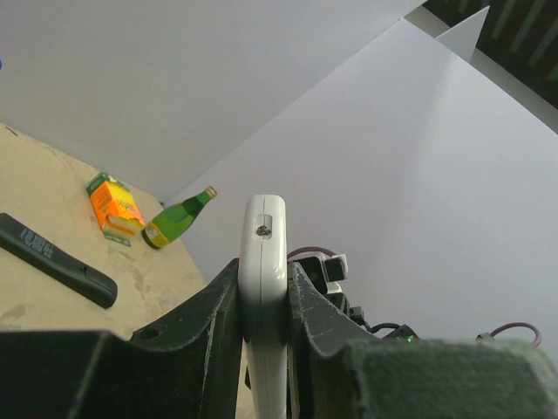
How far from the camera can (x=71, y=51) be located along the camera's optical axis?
55.1cm

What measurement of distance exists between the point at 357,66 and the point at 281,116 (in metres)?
0.268

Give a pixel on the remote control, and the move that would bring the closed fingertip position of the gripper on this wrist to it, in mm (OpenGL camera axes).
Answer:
(263,236), offset (0, 16, 21)

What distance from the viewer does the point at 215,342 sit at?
0.082 meters

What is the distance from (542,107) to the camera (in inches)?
82.50

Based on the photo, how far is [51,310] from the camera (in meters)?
0.408

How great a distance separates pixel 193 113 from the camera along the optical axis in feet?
2.709

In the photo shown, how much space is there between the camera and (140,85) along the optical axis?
0.679m

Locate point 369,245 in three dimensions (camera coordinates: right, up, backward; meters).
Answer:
(0.214, -0.084, -0.860)

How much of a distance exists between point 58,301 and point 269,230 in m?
0.423

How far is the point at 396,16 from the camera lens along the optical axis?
984mm

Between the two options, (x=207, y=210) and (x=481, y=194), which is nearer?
(x=481, y=194)

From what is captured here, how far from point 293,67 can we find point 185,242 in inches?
22.61

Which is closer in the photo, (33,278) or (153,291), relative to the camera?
(33,278)

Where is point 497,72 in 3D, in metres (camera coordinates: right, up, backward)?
(1.410, 0.922, -2.225)

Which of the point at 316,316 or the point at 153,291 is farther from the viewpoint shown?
the point at 153,291

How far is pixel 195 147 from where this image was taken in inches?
36.45

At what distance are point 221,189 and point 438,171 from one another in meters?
0.600
